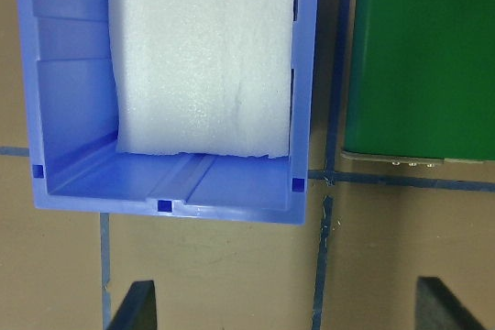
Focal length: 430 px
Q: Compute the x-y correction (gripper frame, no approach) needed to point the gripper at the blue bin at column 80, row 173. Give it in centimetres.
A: left: 15.6, then up: 0.4
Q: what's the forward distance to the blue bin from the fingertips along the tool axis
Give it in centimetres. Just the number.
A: 19.7
